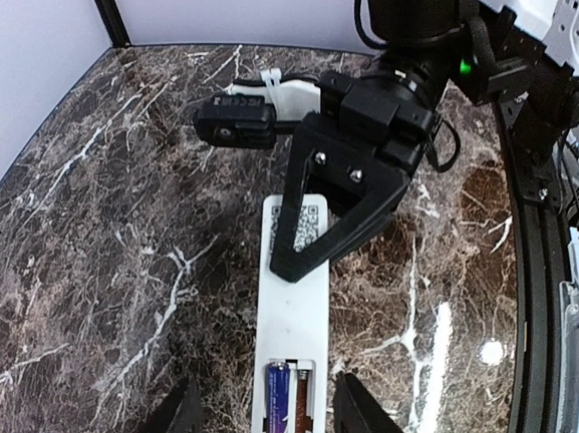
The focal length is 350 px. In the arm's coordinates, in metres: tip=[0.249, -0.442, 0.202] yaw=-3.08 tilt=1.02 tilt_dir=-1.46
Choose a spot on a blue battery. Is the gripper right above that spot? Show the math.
Blue battery: pixel (278, 377)
Where the gripper would land: (280, 399)
Error right in the picture ≈ 0.000 m
Error up in the picture ≈ 0.011 m
Picture right, in the arm's axes = (cos(yaw), sin(yaw)) = (cos(-3.08), sin(-3.08)) = (-0.998, -0.062)
Picture up, in the arm's axes = (-sin(yaw), cos(yaw)) = (0.062, -0.998)
Move = error right * picture right + error up * picture up = 0.000 * (-0.998, -0.062) + 0.011 * (0.062, -0.998) = (0.001, -0.011) m
Goal = tip + move = (0.249, -0.442) + (0.001, -0.011) = (0.250, -0.453) m
Distance to move = sqrt(0.001^2 + (-0.011)^2) = 0.011 m
Lined up (within 0.02 m)? 0.011 < 0.02, so yes
